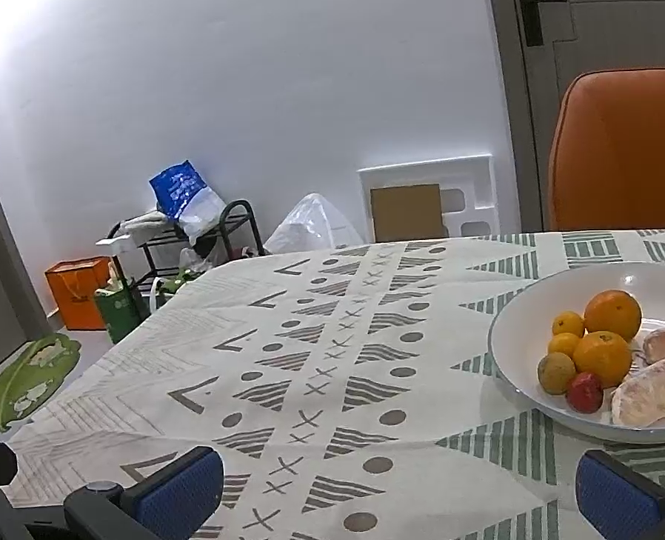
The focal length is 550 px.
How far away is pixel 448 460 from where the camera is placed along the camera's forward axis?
1.010 feet

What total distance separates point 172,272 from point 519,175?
1.44 meters

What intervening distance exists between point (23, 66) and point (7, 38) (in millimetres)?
199

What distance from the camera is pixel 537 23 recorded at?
149.1 centimetres

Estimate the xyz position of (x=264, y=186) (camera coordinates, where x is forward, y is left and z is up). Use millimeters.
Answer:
(2071, 261, 317)

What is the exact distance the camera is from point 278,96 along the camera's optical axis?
1.90 meters

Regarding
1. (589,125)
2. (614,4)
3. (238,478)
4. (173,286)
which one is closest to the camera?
(238,478)

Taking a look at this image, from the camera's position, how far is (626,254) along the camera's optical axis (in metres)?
0.49

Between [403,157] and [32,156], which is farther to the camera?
[32,156]

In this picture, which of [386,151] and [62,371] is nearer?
[386,151]

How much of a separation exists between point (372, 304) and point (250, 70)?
1.61 metres

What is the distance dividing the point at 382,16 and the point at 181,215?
3.251 ft

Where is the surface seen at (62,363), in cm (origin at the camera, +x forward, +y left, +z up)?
(232.9, 126.4, -40.1)

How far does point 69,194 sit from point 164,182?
0.80 meters

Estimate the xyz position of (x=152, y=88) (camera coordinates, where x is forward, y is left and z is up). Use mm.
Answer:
(2061, 729, 731)

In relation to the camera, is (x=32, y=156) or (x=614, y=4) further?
(x=32, y=156)

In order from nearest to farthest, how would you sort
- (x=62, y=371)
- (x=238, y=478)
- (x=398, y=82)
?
(x=238, y=478), (x=398, y=82), (x=62, y=371)

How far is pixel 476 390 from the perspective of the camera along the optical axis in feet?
1.18

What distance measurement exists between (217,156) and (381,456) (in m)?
1.91

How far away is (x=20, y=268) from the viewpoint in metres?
2.53

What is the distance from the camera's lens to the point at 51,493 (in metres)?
0.36

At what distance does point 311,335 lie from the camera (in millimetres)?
489

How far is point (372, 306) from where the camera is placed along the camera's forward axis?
19.98 inches
